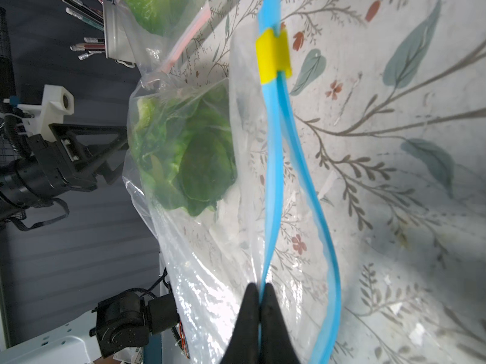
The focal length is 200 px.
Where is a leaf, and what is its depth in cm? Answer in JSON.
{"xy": [406, 59], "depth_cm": 9.2}
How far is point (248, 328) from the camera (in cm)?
6.8
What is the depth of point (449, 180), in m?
0.082
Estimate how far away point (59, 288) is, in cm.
55.9
